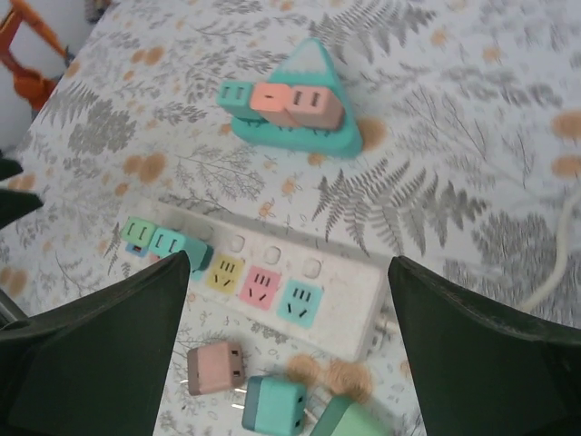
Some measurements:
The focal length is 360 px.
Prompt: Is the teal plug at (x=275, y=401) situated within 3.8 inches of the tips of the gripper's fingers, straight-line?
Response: No

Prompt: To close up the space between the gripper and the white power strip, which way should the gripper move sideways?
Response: Right

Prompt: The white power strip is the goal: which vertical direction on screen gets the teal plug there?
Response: Up

